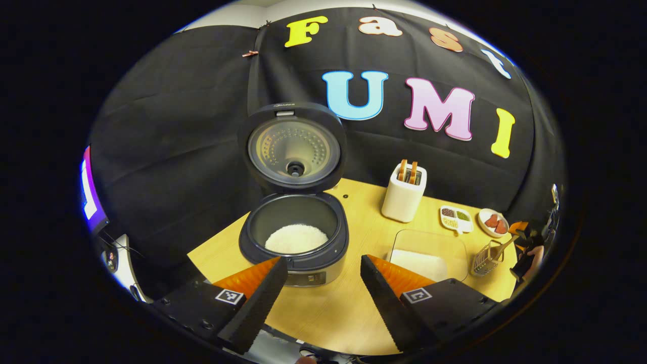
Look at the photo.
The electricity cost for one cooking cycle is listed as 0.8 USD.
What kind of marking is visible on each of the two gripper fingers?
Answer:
Each gripper finger bears a square black-and-white fiducial marker.
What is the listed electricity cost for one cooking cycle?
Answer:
0.8 USD
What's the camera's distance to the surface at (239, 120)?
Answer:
Roughly 31.6 inches
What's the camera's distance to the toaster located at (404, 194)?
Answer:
Roughly 18.0 inches
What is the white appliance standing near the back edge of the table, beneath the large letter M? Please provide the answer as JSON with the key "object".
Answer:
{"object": "toaster"}
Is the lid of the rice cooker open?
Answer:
Yes, the lid of the rice cooker is open.
